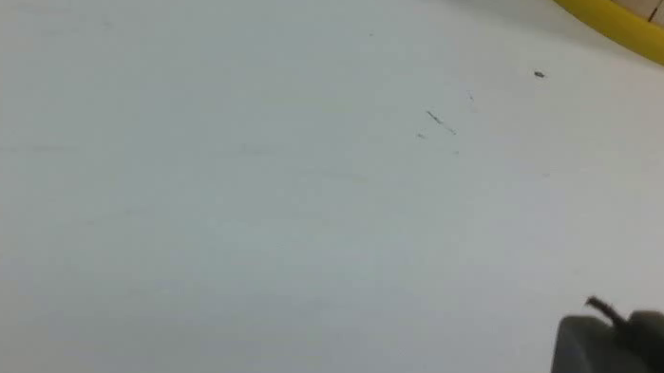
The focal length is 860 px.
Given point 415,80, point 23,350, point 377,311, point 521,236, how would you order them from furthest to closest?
1. point 415,80
2. point 521,236
3. point 377,311
4. point 23,350

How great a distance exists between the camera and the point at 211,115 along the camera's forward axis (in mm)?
298

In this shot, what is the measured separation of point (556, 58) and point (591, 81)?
18 mm

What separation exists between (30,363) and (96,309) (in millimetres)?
23

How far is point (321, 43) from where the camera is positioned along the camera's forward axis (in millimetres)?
341

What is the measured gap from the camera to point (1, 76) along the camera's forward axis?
0.29 m

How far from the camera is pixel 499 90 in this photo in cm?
34.6

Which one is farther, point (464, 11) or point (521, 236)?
point (464, 11)

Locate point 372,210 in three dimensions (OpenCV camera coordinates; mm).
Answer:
(13, 8, 284)

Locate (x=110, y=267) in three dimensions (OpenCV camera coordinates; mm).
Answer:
(-64, 23, 244)

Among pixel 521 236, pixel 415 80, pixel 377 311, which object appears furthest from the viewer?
pixel 415 80

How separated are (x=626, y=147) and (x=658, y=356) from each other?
9.77 inches

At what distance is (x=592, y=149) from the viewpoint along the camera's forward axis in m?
0.33

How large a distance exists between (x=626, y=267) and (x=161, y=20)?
19.1cm

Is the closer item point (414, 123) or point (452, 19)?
point (414, 123)

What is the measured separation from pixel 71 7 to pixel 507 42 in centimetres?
18.2

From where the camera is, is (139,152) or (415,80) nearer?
(139,152)

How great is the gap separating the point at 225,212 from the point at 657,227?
0.503ft

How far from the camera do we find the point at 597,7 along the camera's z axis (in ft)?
1.28

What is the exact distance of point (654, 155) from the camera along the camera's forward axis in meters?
0.34

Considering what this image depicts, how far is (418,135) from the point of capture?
31.6cm

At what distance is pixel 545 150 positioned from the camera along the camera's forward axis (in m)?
0.33

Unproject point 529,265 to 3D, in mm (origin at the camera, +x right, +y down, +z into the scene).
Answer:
(64, 25, 284)
